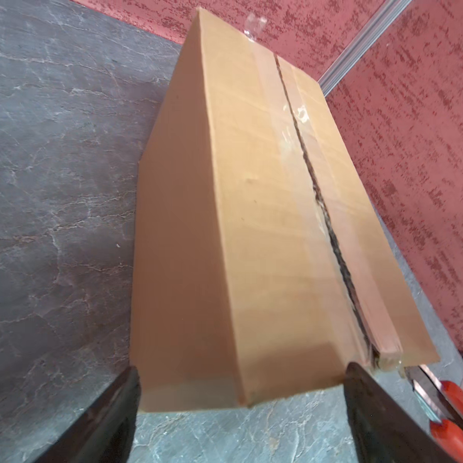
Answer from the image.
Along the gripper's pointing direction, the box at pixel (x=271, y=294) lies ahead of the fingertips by 1.7 cm.
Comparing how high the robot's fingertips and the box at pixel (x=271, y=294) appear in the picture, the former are lower.
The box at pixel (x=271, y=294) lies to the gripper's right.
